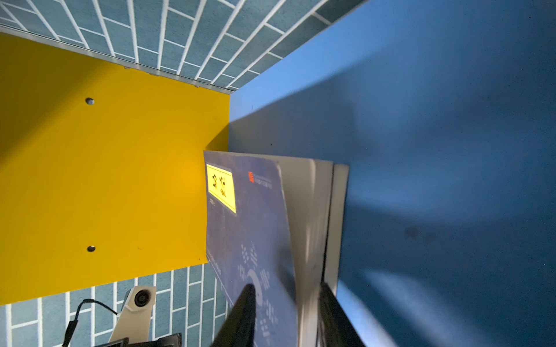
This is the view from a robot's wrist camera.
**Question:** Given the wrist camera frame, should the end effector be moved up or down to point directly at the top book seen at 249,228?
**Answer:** up

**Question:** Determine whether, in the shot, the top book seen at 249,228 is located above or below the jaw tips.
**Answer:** above

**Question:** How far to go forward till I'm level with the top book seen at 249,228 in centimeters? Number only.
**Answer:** 2.9

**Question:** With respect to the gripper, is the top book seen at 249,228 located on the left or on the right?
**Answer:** left

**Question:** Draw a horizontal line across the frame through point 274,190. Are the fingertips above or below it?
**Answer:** below

